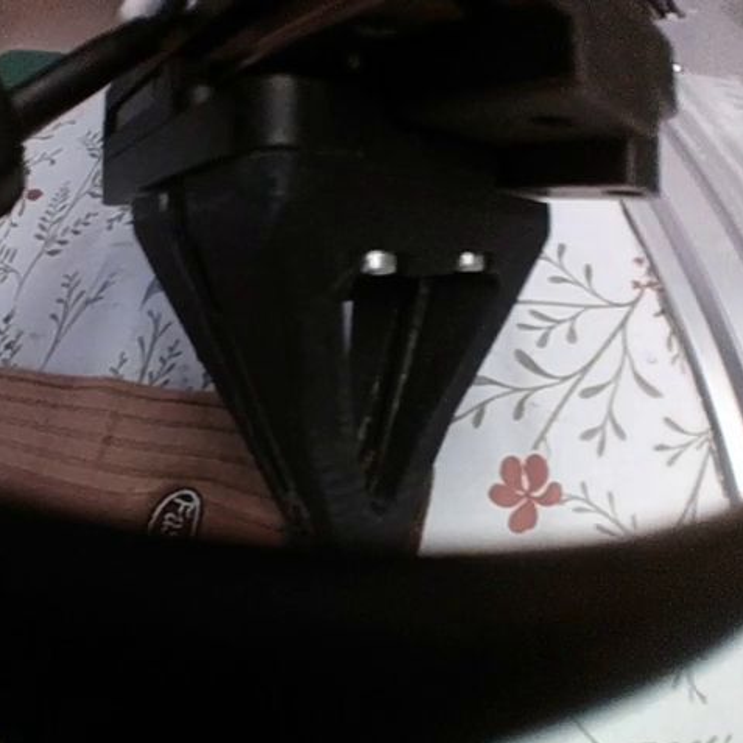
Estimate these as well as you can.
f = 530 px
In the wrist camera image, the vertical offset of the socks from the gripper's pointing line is 0.4 in up.
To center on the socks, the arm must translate left.
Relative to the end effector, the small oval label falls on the left.
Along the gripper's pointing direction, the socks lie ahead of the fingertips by 1.9 in.
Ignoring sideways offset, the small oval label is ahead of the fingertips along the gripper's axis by 1.2 in.
